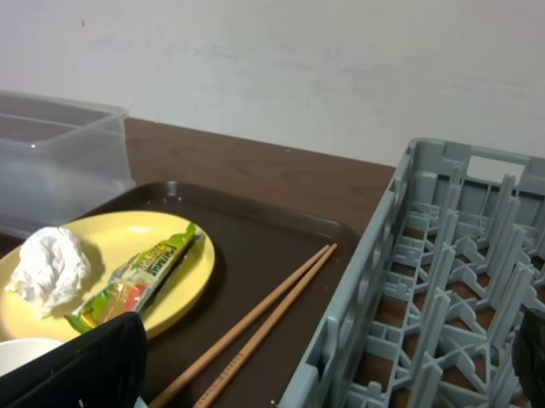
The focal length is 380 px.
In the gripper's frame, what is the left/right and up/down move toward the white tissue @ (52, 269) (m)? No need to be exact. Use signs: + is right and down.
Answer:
-0.23, 0.11
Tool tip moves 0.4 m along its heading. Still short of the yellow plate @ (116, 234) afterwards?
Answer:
No
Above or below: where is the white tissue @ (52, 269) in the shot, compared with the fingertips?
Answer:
Above
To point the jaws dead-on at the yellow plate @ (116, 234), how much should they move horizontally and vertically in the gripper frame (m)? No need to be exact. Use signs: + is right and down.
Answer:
-0.22, 0.12
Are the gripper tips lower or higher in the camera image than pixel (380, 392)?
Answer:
Higher
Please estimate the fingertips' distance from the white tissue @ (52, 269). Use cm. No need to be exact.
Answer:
32
